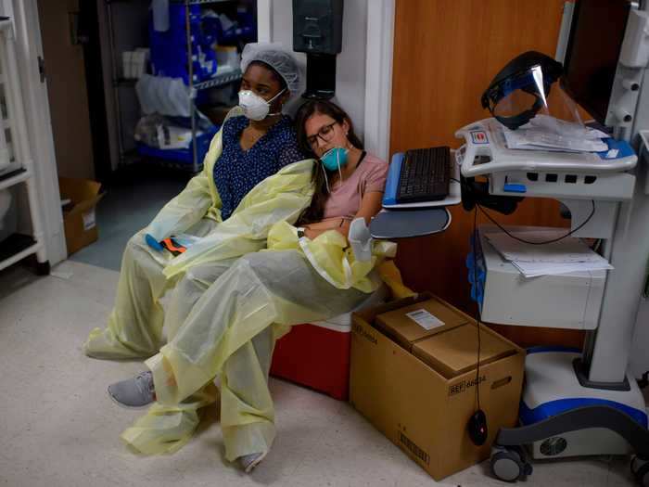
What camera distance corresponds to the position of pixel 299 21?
2.41m

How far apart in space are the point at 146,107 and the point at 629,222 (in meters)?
3.07

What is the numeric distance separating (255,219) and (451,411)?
883 millimetres

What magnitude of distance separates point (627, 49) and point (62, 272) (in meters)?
2.56

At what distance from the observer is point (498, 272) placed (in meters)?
1.94

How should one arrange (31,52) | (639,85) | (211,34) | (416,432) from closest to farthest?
(639,85) → (416,432) → (31,52) → (211,34)

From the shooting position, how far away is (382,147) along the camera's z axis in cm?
250

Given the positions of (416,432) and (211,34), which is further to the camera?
(211,34)

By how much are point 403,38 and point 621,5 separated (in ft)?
2.70

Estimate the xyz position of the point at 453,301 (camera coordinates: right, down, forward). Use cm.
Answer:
(48, 21, 270)

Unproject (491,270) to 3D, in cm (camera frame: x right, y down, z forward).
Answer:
(45, 7, 194)

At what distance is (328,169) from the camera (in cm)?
238

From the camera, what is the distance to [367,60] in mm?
2441

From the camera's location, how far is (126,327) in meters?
2.61

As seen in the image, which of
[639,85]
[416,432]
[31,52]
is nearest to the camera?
[639,85]

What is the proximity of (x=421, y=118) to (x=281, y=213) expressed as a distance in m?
0.60

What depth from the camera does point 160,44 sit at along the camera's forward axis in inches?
164

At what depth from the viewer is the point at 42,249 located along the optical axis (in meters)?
3.22

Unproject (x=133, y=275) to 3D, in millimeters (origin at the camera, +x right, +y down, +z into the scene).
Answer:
(-660, 109, 2492)

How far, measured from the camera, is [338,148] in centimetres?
233

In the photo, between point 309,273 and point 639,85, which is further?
point 309,273

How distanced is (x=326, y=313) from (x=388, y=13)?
1009 millimetres
